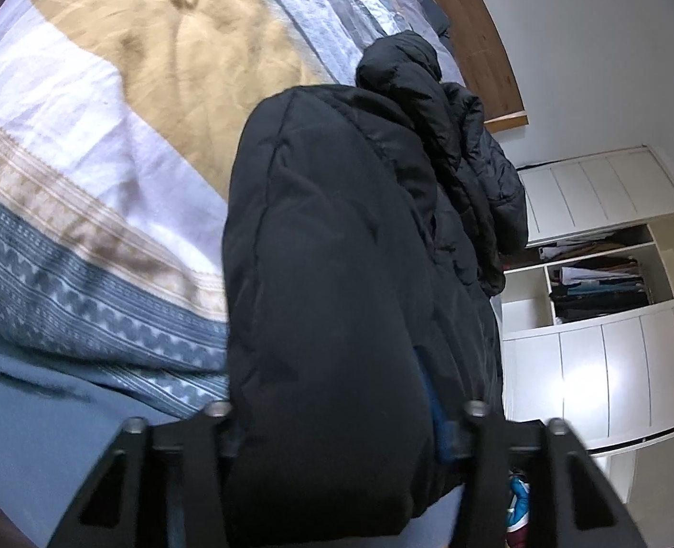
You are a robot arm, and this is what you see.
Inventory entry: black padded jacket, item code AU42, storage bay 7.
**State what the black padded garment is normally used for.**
It is normally worn to keep a person warm in cold weather.

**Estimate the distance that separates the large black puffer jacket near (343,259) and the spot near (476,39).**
82.4 in

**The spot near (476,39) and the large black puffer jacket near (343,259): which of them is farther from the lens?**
The spot near (476,39)

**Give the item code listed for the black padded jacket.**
The item code listed for the jacket is AU42.

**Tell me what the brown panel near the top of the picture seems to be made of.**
It seems to be made of wood, or something with a wood-look finish.

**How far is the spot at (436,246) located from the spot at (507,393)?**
65.8 in

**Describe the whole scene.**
A black padded jacket lies on a bed with patterned bedding in blue, white and tan. White panelled furniture with an open shelf of assorted items stands to the right, and a wooden panel is visible near the top. The dark fingers of a gripper show at the bottom of the view.

